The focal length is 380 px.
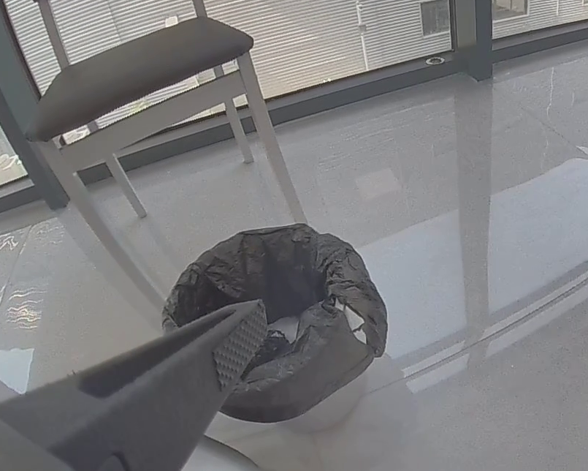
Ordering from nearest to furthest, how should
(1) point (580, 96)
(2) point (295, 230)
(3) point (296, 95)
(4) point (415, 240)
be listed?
(2) point (295, 230)
(4) point (415, 240)
(1) point (580, 96)
(3) point (296, 95)

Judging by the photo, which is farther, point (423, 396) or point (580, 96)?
point (580, 96)

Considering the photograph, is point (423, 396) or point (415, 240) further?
point (415, 240)

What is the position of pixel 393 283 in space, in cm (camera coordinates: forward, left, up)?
(71.1, -17.9, -9.4)

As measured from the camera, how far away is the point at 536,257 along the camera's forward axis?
621mm

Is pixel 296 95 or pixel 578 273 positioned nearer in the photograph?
pixel 578 273

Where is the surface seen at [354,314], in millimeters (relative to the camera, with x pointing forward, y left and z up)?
(440, -65, -90)

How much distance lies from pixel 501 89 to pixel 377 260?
746 millimetres

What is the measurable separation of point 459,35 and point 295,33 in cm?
57.2

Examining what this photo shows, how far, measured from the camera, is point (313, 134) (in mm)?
1128

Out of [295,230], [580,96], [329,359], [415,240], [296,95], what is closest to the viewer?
[329,359]

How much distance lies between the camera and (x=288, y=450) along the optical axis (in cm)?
58.2

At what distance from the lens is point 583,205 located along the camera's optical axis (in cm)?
64.2

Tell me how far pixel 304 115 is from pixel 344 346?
0.931 meters

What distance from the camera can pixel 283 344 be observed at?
20.75 inches

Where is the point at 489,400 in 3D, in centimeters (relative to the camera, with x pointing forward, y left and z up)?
(51.5, -26.5, -26.2)

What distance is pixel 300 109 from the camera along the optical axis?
3.916 feet

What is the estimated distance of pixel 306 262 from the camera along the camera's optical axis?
0.526 metres

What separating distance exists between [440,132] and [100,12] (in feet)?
3.439

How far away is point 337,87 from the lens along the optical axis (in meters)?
1.180

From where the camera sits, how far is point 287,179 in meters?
0.768

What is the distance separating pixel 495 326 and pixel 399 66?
94.8 cm

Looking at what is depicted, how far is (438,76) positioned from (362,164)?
19.79 inches
